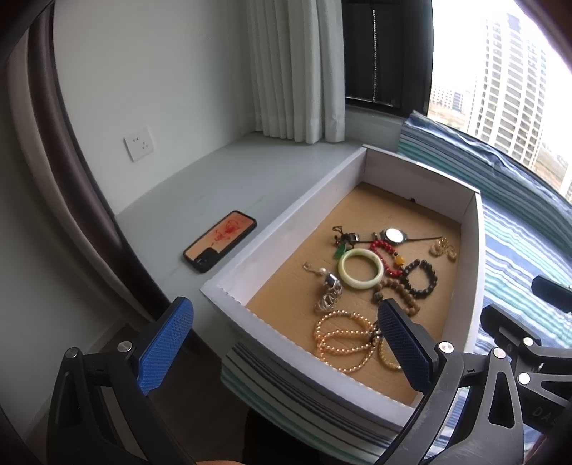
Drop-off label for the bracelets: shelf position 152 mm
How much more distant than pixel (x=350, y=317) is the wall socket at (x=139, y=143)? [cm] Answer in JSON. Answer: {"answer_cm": 23.1}
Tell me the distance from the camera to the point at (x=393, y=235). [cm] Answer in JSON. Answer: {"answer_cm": 38.4}
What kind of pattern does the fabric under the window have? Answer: It has stripes in blue, white and similar shades.
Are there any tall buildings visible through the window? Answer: Yes, there are.
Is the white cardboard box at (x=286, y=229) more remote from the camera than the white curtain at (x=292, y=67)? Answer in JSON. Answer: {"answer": false}
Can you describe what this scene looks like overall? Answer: An open box with a tan base holds a mix of beaded jewellery and other small items, set beside a striped cloth near a window. A phone-like object lies on the grey surface next to it, and black gripper parts with blue pads reach in from the bottom of the view. Tall buildings can be seen outside.
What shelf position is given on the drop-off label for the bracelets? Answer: 152 mm
